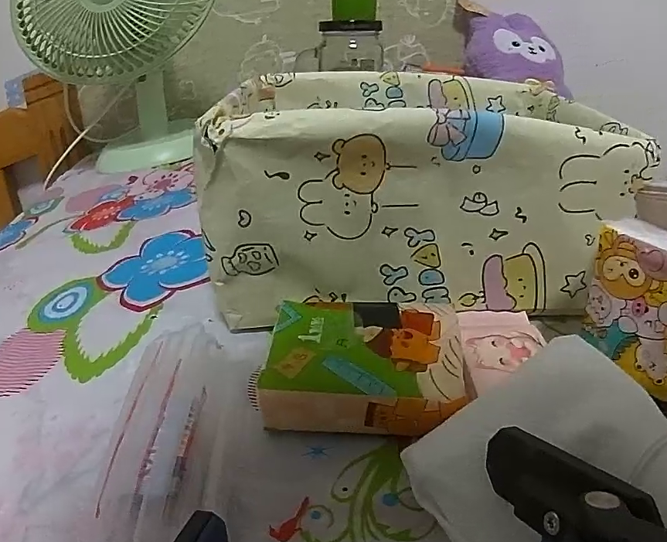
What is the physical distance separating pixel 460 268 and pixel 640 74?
0.746m

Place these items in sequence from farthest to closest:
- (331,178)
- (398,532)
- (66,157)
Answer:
1. (66,157)
2. (331,178)
3. (398,532)

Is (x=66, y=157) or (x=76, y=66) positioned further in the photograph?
(x=66, y=157)

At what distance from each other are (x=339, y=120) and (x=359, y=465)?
0.392ft

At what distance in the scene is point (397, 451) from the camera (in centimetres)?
15.3

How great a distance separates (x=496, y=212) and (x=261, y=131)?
0.314 ft

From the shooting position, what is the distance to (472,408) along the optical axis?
13.3 cm

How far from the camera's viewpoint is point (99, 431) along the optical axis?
0.168m

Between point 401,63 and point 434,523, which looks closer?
point 434,523

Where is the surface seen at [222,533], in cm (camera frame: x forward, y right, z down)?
(9.7, -2.8, 6.0)

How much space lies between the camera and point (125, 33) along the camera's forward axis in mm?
393

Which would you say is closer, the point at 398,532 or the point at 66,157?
the point at 398,532

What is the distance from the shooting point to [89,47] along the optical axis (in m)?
0.389

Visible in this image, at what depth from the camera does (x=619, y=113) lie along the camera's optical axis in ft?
2.270

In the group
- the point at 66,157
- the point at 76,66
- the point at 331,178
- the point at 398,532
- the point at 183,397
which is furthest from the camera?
the point at 66,157

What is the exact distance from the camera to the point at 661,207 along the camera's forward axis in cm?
14.8

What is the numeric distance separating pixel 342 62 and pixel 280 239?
1.306 ft

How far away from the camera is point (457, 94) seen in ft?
0.982

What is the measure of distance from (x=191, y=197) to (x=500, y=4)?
0.539 m

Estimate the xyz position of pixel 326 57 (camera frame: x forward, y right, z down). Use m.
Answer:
(0.512, -0.013, -0.249)

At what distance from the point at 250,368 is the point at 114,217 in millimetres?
246

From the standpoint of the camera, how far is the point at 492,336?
191 millimetres

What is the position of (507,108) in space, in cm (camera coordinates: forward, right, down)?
(30.3, 11.5, -11.8)
